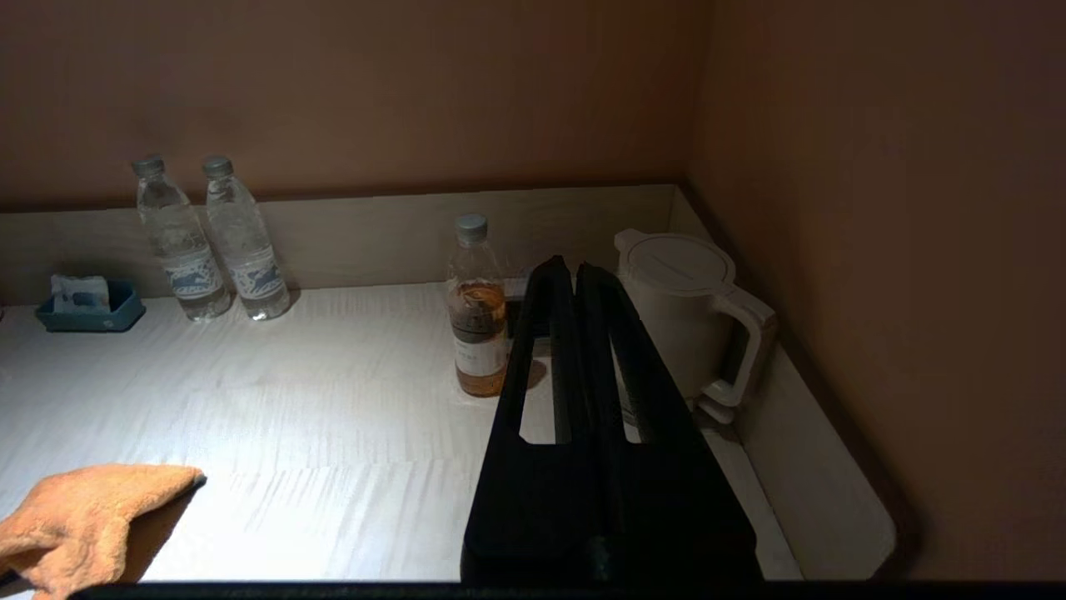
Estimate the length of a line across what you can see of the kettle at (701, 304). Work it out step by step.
Real size ≈ 18.3 cm
Opposite edges: (663, 234), (749, 392)
Apparent size = √((749 − 663)² + (392 − 234)²) = 180 px
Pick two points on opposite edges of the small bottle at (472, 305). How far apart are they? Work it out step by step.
Real size ≈ 6.1 cm
Opposite edges: (447, 306), (505, 304)
Apparent size = √((505 − 447)² + (306 − 304)²) = 58 px
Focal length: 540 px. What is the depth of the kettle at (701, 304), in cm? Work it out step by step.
Distance from the camera = focal length × real size / apparent size = 540 × 18.3 / 180 = 54.9 cm
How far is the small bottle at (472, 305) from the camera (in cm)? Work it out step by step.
Distance from the camera = focal length × real size / apparent size = 540 × 6.1 / 58 = 56.8 cm
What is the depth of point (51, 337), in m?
0.73
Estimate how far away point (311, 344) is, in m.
0.72
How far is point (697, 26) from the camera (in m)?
0.64
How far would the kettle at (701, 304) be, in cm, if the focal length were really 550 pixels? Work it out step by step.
Distance from the camera = focal length × real size / apparent size = 550 × 18.3 / 180 = 55.9 cm
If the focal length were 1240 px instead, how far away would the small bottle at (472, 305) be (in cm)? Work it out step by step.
Distance from the camera = focal length × real size / apparent size = 1240 × 6.1 / 58 = 130.4 cm
